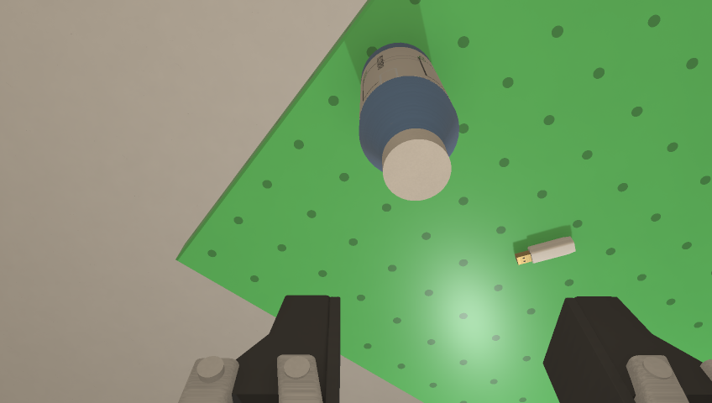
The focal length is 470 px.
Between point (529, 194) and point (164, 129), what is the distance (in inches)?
43.23

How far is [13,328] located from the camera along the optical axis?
1617 millimetres

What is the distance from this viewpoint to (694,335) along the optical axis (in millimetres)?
451

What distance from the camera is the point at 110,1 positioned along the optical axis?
3.577 ft

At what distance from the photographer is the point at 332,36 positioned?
1118 mm

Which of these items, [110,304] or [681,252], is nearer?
[681,252]

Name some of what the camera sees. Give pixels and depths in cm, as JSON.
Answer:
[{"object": "plug", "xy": [547, 250], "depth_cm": 39.3}, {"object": "bottle", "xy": [406, 122], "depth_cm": 21.6}]

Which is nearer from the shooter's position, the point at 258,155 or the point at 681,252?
the point at 258,155

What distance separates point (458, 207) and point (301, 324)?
1.011ft

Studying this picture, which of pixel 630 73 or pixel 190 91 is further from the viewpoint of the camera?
pixel 190 91

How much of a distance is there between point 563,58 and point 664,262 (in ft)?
0.705

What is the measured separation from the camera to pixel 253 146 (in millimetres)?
1263

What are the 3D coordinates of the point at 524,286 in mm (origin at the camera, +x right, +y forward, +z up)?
(154, 426, -78)

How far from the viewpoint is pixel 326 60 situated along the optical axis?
33.2 cm

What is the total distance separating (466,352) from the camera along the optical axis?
1.536 ft

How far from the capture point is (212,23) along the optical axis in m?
1.109

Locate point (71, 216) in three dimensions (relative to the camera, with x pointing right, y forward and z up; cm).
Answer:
(-84.3, 138.5, -4.4)

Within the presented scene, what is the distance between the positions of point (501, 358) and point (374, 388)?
53.86 inches
